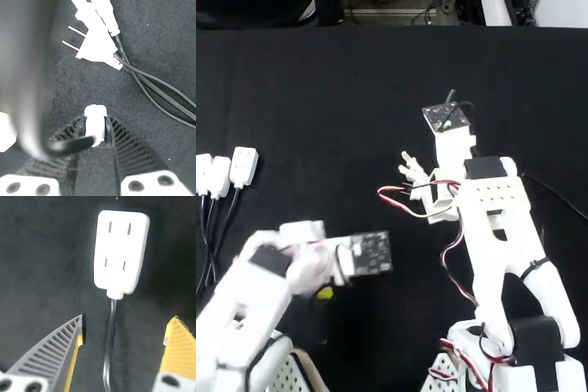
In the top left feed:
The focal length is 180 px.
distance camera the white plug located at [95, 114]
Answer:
126 mm
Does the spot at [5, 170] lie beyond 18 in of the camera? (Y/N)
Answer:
N
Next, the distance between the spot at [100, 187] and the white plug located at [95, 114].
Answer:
109 mm
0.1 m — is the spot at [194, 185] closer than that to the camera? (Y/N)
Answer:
N
